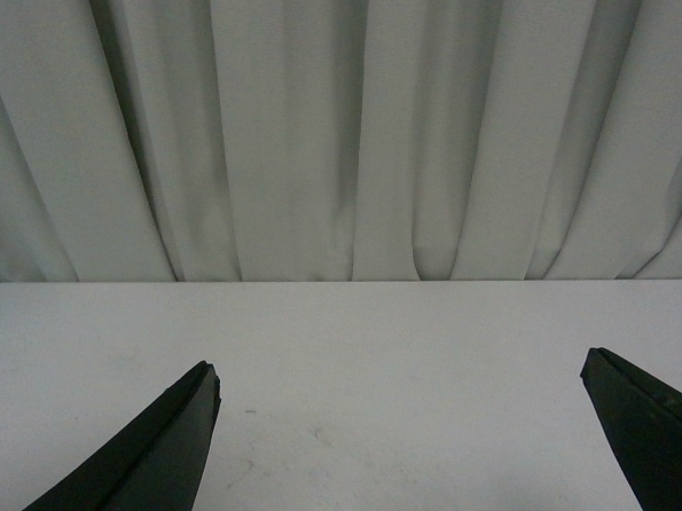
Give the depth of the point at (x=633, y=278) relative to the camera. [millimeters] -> 601 mm.
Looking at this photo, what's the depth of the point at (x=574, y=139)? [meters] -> 0.477 m.
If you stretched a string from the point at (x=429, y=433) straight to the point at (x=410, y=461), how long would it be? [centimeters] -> 3.3 cm.
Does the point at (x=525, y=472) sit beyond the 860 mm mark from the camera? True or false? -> False.
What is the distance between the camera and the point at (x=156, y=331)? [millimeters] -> 517 mm.
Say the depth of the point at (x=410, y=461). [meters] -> 0.368 m.
